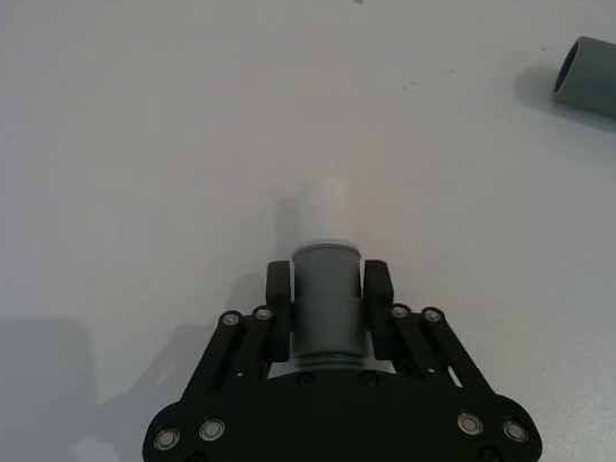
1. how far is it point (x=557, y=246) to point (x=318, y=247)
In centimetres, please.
distance from point (x=557, y=246) to point (x=318, y=247) is roughly 11.2 centimetres
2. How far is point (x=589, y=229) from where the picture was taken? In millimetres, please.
From the viewpoint of this photo, point (x=589, y=229) is 201 millimetres away.
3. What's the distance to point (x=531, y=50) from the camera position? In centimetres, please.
From where the picture was taken, point (x=531, y=50) is about 24.7 centimetres away.
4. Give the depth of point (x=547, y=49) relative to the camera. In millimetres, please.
From the lens, point (x=547, y=49) is about 248 millimetres away.
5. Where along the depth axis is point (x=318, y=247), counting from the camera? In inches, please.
From the viewpoint of this photo, point (x=318, y=247) is 6.6 inches away.
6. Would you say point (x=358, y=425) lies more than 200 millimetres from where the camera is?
No
